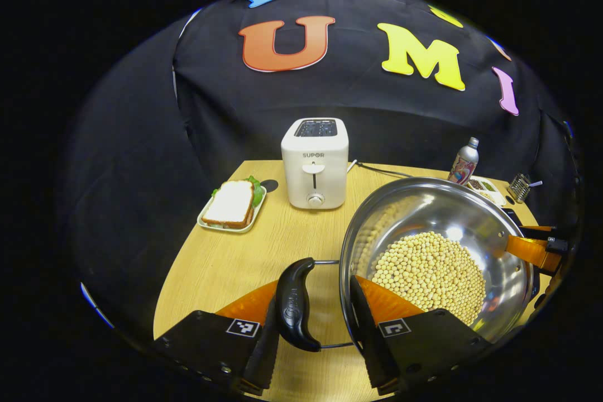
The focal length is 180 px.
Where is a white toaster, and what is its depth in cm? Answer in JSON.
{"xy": [314, 144], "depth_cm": 28.4}
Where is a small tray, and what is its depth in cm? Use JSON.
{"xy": [200, 222], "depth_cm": 30.9}
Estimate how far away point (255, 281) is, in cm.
24.9
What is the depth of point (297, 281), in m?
0.11
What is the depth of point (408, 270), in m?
0.18
